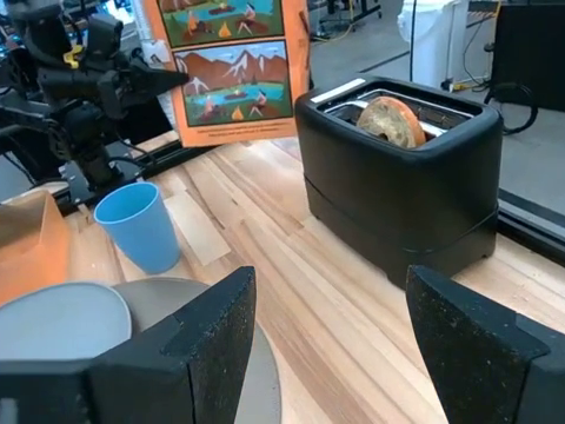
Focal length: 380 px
What distance is there between the spot at pixel (444,272) and the spot at pixel (285,110) in millimetres? Roughly is fine. Say it as you would aloud.
=> three hundred thirty-six millimetres
What distance is there between the spot at pixel (215,263) and the spot at pixel (184,224) in millimetres? Roughly is fine. Say it as you would aloud.
=> one hundred fourteen millimetres
What distance is there between the spot at pixel (496,345) and the spot at pixel (115,99) in millimetres? Roughly is fine. Say it as you would aloud.
=> five hundred thirty-six millimetres
Which of the spot at pixel (496,345) and the spot at pixel (444,272) is at the greater distance from the camera?
=> the spot at pixel (444,272)
Identify the one closer to the camera: the spot at pixel (184,224) or the spot at pixel (215,263).
=> the spot at pixel (215,263)
Judge whether the spot at pixel (115,99) lies more than 200 millimetres away from the camera. Write 1 for yes and 0 for no.
=> 1
Need depth of the spot at pixel (359,249) from the camera. (in millimetres) Roughly is fine. Say it as you would aloud.
=> four hundred thirty-three millimetres
